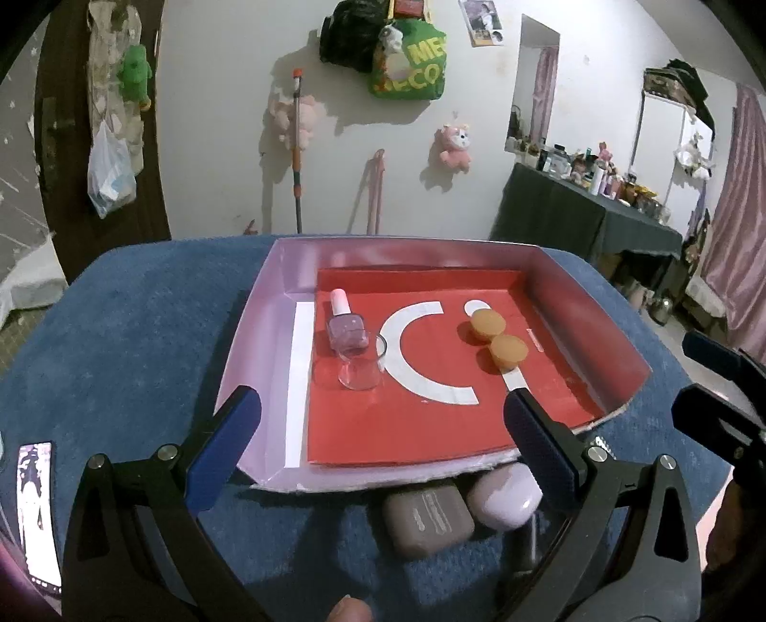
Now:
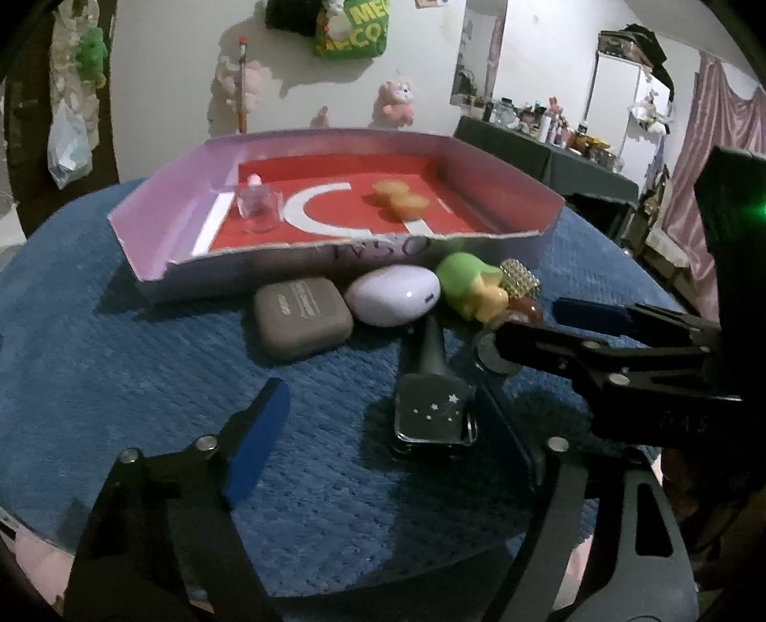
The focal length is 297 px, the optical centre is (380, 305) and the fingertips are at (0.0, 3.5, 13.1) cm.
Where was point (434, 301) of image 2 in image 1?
[538, 502]
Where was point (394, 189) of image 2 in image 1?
[490, 328]
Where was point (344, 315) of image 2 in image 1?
[469, 523]
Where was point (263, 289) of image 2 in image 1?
[394, 498]
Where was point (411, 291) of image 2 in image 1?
[526, 502]
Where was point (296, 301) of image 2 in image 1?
[428, 515]
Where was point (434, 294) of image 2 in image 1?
[540, 496]
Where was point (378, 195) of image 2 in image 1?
[474, 333]
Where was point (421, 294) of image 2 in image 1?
[533, 503]
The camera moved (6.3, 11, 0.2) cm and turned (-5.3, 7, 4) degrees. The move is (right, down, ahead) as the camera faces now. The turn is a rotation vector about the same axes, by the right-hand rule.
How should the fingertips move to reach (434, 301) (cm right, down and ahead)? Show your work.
In image 1: (538, 502)
Lens distortion: too large to triangulate
Depth by eye ≈ 15.9 cm
Right of the camera = (x - centre x) × depth / focal length = (434 - 380) × 15.9 / 297 = 2.9 cm
Down from the camera = (y - centre y) × depth / focal length = (301 - 305) × 15.9 / 297 = -0.2 cm
From the fingertips = (right, down, depth) - fingertips = (2.9, -0.2, 15.9) - (0.0, 3.5, 13.1) = (2.9, -3.7, 2.8) cm
Between the fingers? no
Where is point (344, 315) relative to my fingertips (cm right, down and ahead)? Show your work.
In image 1: (469, 523)
Lens distortion: too large to triangulate
Depth by eye ≈ 15.1 cm
Right of the camera = (x - centre x) × depth / focal length = (344 - 380) × 15.1 / 297 = -1.8 cm
Down from the camera = (y - centre y) × depth / focal length = (315 - 305) × 15.1 / 297 = 0.5 cm
From the fingertips = (right, down, depth) - fingertips = (-1.8, 0.5, 15.1) - (0.0, 3.5, 13.1) = (-1.8, -3.0, 2.0) cm
Between the fingers? no
